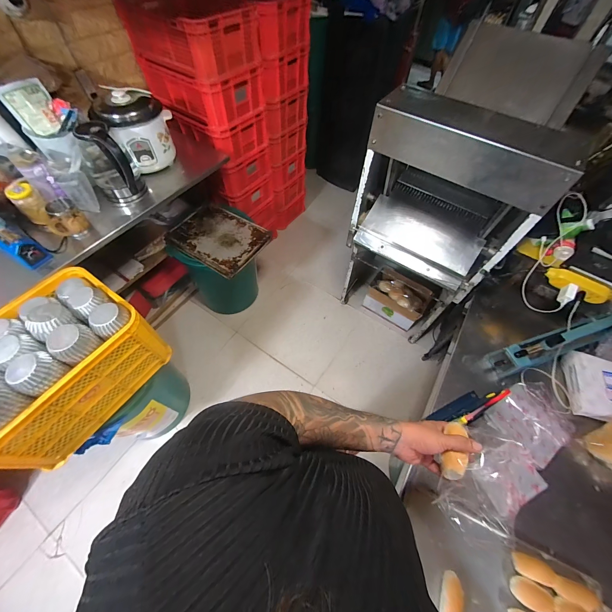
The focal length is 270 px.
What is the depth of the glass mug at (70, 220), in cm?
93.5
